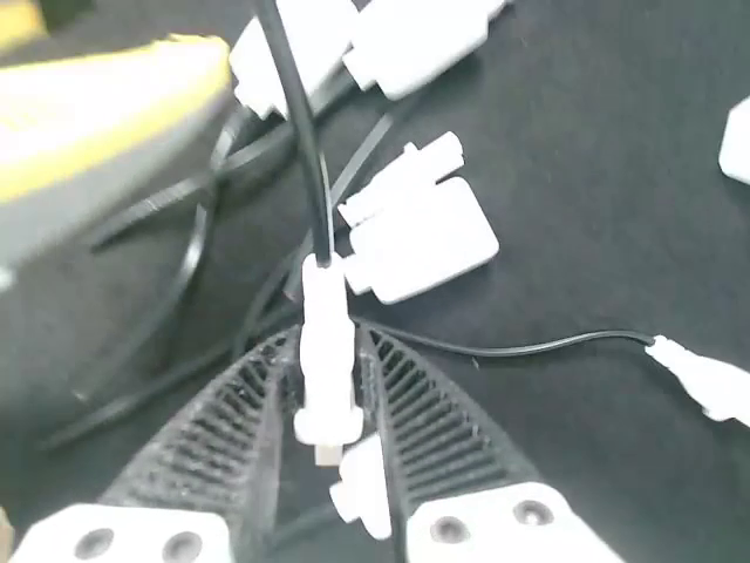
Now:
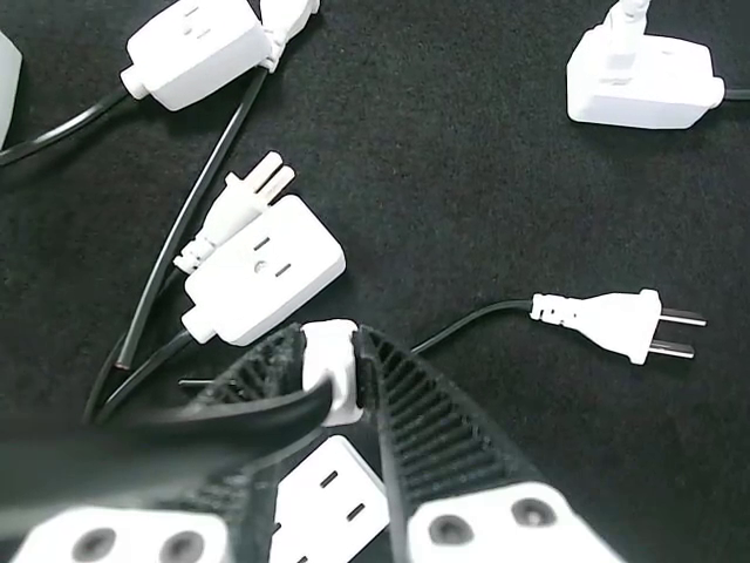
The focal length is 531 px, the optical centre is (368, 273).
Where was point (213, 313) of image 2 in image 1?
[371, 268]
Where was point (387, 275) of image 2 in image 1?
[522, 273]
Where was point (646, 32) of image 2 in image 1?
out of view
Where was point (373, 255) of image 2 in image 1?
[513, 251]
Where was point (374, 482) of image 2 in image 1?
hidden
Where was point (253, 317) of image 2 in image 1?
[408, 286]
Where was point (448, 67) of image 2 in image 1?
[623, 88]
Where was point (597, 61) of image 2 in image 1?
out of view
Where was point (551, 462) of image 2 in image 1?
[630, 476]
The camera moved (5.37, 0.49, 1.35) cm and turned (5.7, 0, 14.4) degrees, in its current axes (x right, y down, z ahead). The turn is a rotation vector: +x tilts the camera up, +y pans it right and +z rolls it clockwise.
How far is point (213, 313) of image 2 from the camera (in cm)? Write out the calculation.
Same point in image 1: (371, 268)
Lens distortion: small
Without the rotation = (371, 268) rotated by (-5.7, 0, -14.4) degrees = (376, 320)
Parallax in x = 376 − 213 = 163 px
Pixels from centre = 376 − 368 = 8 px
Depth = (focal length × move right − pixels from centre × move ahead) / parallax = (531 × 5.37 − 8 × 1.35) / 163 = (2851.47 − 10.8) / 163 = 2840.67 / 163 = 17.4 cm
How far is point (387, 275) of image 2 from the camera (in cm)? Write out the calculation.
Same point in image 1: (522, 273)
Lens distortion: small
Without the rotation = (522, 273) rotated by (-5.7, 0, -14.4) degrees = (524, 287)
Parallax in x = 524 − 387 = 137 px
Pixels from centre = 524 − 368 = 156 px
Depth = (focal length × move right − pixels from centre × move ahead) / parallax = (531 × 5.37 − 156 × 1.35) / 137 = (2851.47 − 210.6) / 137 = 2640.87 / 137 = 19.3 cm
